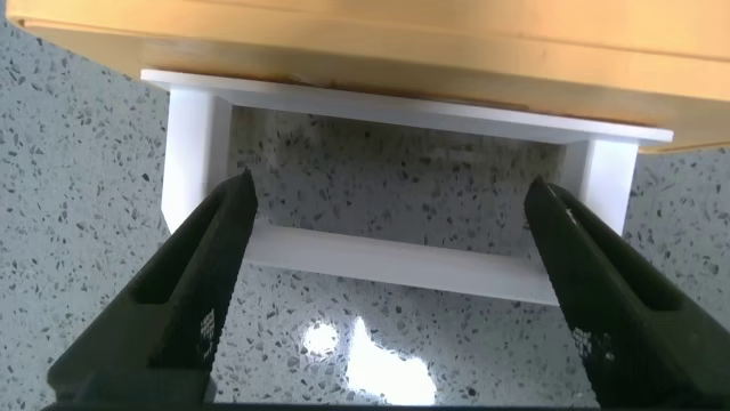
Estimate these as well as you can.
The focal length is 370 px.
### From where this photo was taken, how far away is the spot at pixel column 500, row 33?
7.9 centimeters.

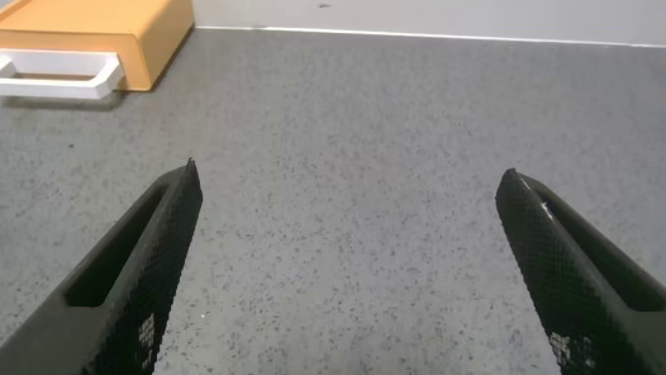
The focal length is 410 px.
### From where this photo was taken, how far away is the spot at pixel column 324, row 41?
63.6 centimeters.

